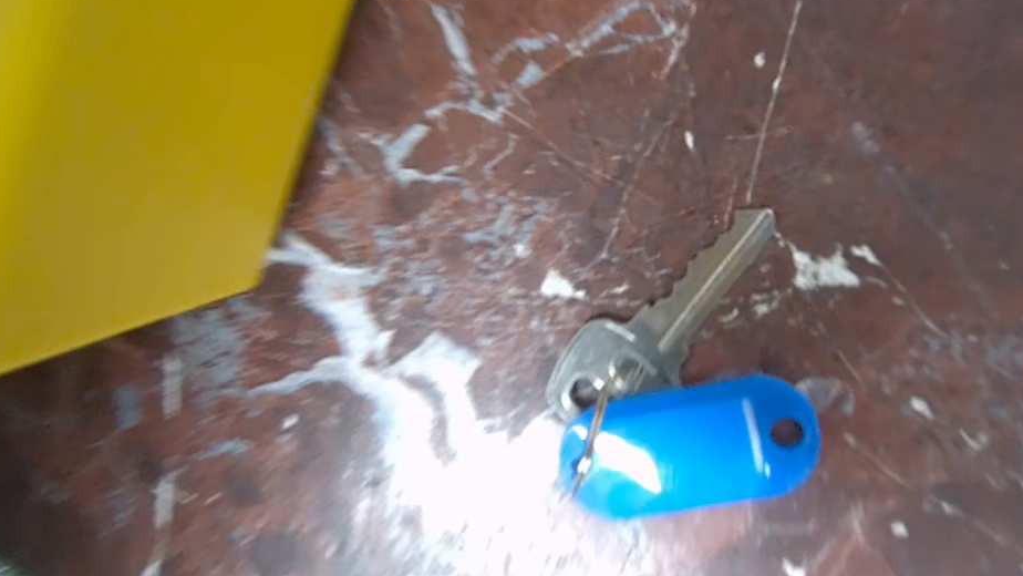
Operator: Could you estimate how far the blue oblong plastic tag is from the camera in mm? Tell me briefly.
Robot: The blue oblong plastic tag appears at a camera distance of 135 millimeters.
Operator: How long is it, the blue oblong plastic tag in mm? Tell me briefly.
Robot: The longest visible dimension of the blue oblong plastic tag is 42 millimeters.
